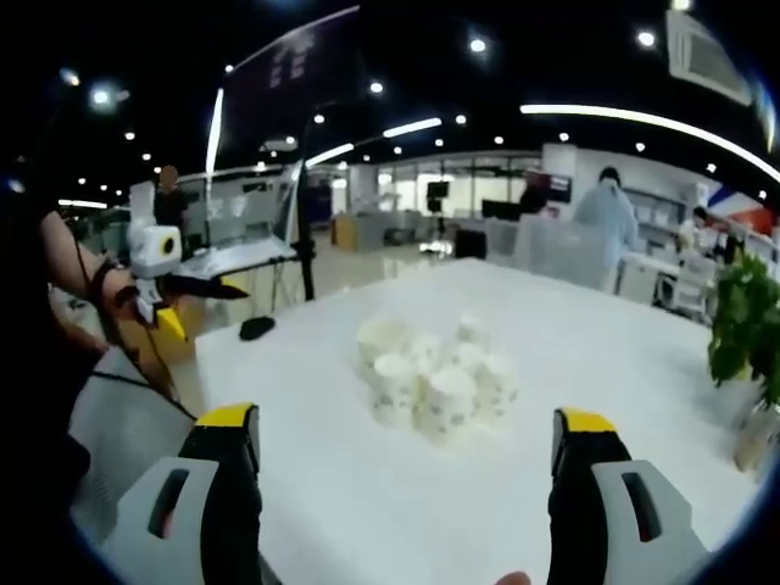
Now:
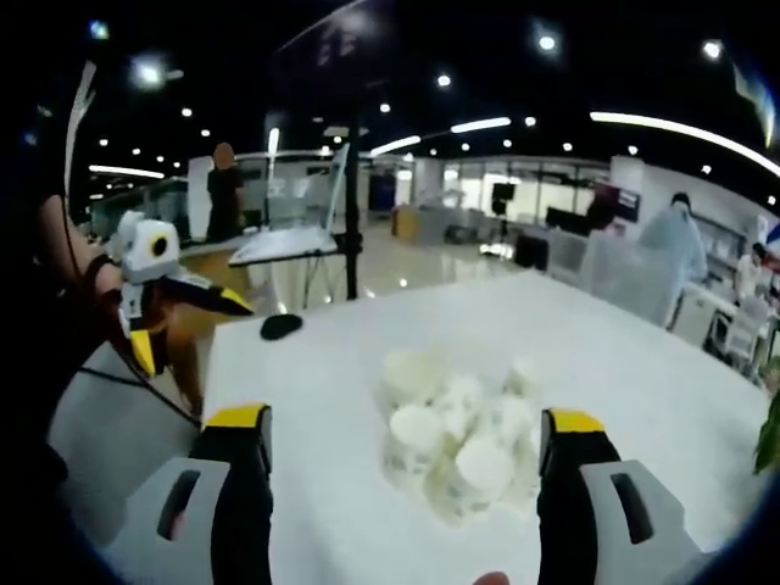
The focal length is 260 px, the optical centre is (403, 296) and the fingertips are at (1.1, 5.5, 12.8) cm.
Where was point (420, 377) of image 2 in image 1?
[390, 335]
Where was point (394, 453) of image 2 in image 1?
[381, 392]
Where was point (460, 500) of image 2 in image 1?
[441, 416]
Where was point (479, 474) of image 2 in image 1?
[451, 385]
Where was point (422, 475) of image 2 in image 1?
[407, 409]
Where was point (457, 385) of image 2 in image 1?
[420, 343]
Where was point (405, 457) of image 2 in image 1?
[391, 392]
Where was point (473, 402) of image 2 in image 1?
[434, 354]
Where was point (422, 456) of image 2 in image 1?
[404, 388]
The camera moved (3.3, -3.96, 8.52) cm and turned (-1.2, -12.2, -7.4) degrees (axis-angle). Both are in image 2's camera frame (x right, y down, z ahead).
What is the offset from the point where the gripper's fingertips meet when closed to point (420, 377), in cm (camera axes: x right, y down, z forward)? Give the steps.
Match in image 1: (390, 335)
Lens distortion: small
Corrected for the turn = (390, 335) rotated by (1.2, 12.2, 7.4) degrees = (441, 331)
Shift in y = 331 - 377 = -46 px
Pixels from centre = 331 - 296 = 35 px
Depth = (focal length * move down - pixels from centre * move ahead) / shift = (260 * (-3.96) - 35 * 8.52) / (-46) = (-1029.6 - 298.2) / (-46) = -1327.8 / (-46) = 28.9 cm
Right of the camera ~ 2.0 cm
Down from the camera ~ 9.3 cm
Offset = (right, down, depth) - fingertips = (2.0, 9.3, 28.9) - (1.1, 5.5, 12.8) = (0.9, 3.8, 16.1) cm
Between the fingers? no
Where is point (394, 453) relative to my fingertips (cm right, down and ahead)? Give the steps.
Match in image 1: (381, 392)
Lens distortion: too large to triangulate
Estimated depth ~ 21.2 cm
Right of the camera ~ -0.9 cm
Down from the camera ~ 14.8 cm
Offset = (right, down, depth) - fingertips = (-0.9, 14.8, 21.2) - (1.1, 5.5, 12.8) = (-2.0, 9.3, 8.4) cm
Between the fingers? no
